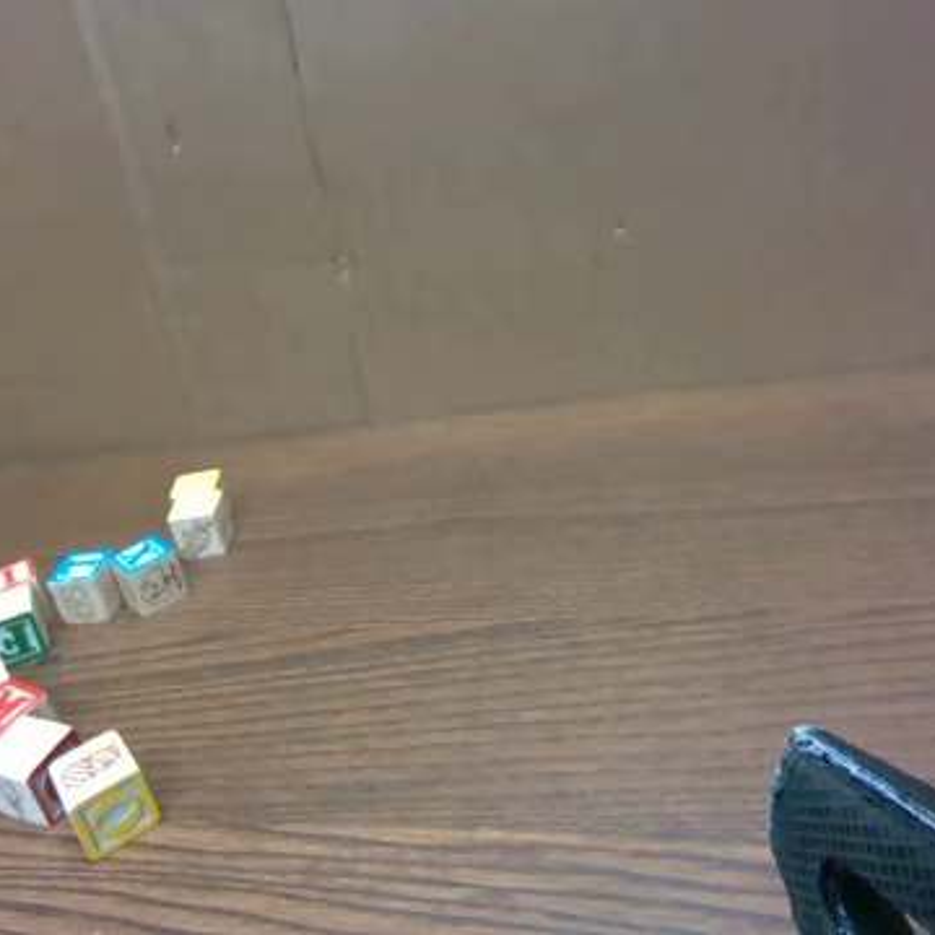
1. Could you tell me how far to the left or right the pale block located at [146, 562] is from the fingers? I need it in mm. Number only. Count right as positive.
-122
2. How far does the hand need to go straight ahead to be even with the pale block located at [146, 562]? I need it in mm. Number only.
331
